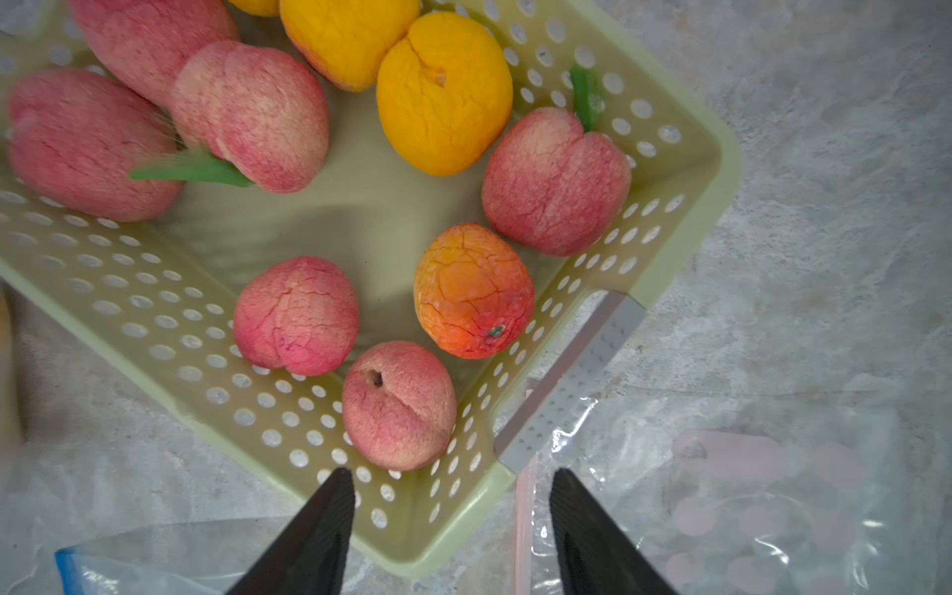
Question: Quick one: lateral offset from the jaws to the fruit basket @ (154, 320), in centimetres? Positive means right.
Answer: -14.4

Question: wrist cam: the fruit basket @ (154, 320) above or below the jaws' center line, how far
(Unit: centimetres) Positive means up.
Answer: 0.8

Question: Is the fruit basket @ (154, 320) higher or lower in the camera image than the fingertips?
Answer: higher

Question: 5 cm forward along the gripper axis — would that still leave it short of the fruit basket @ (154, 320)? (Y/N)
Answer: Y

